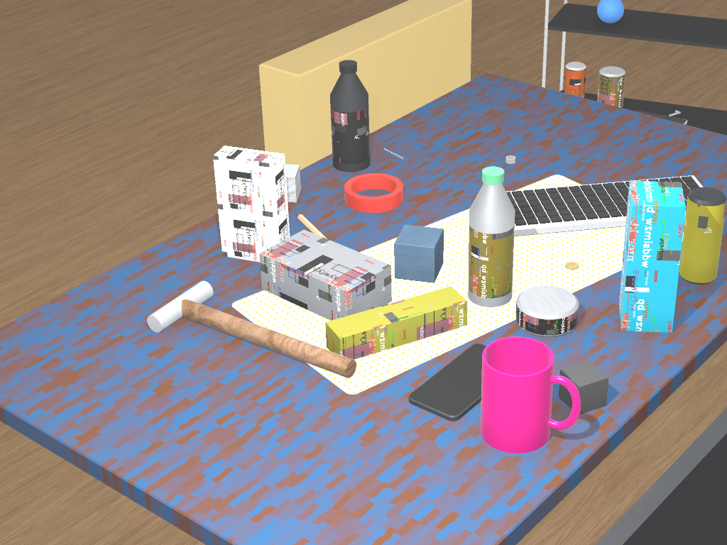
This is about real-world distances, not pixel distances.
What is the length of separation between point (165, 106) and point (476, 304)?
98.98 inches

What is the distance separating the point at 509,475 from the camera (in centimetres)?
148.9

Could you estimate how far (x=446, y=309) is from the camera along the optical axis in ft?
5.698

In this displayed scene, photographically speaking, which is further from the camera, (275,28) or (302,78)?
(275,28)

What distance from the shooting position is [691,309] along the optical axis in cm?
179.0

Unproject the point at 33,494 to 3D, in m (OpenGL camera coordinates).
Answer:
(-0.636, -0.429, -2.475)

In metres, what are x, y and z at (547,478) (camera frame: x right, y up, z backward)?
(0.212, -0.238, -1.483)

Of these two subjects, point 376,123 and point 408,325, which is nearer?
point 408,325

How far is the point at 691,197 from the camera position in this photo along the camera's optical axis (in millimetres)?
1794

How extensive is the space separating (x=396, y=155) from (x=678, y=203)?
698 mm

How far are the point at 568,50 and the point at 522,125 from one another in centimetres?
221.1

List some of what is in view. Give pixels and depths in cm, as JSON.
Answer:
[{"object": "can", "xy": [702, 235], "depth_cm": 180.2}, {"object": "cube", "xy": [419, 253], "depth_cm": 185.0}]

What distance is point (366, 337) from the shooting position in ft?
5.563

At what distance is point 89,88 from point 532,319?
287.3 cm

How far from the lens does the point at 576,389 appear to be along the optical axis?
148.9cm

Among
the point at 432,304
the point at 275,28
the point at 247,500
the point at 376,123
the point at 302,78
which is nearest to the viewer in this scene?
the point at 247,500

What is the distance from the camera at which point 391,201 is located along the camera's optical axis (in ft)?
6.781

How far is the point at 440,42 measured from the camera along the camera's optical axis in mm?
3225
